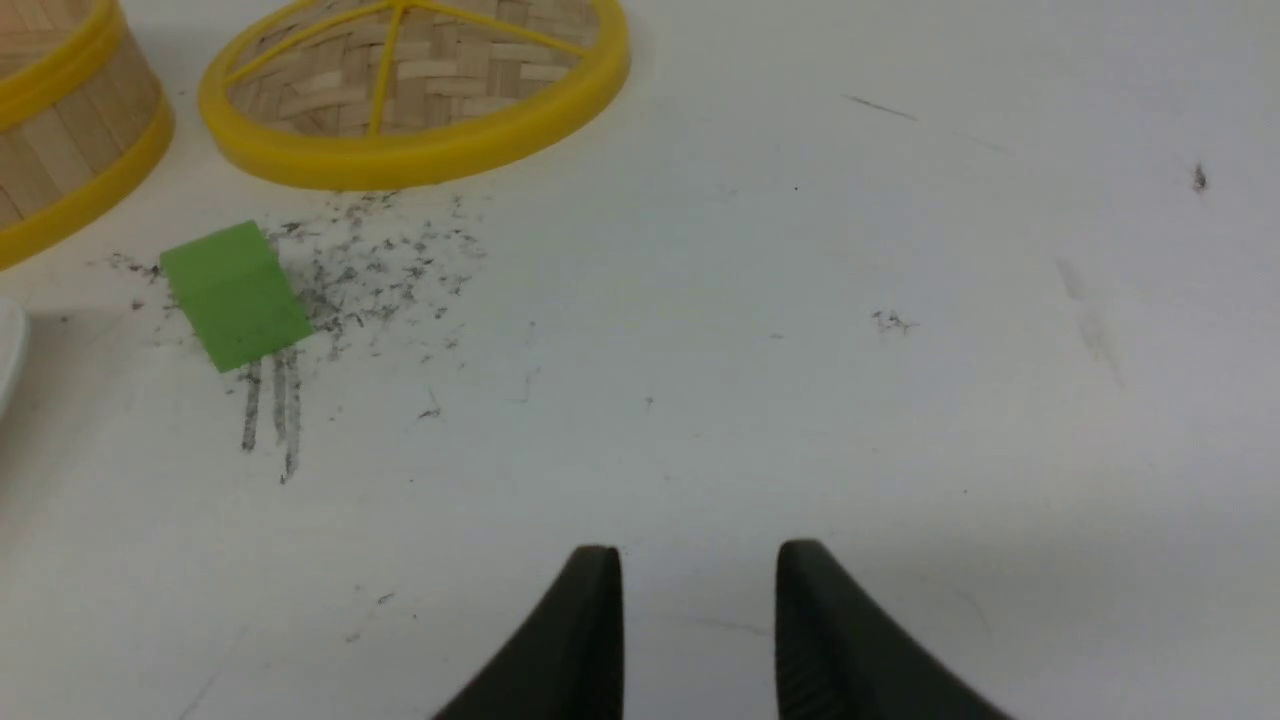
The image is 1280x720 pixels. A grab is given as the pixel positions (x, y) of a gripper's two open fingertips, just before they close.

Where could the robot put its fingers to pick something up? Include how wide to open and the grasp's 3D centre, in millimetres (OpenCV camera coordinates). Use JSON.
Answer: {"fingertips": [[169, 347], [321, 284]], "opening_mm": 57, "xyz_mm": [-154, -23, 340]}

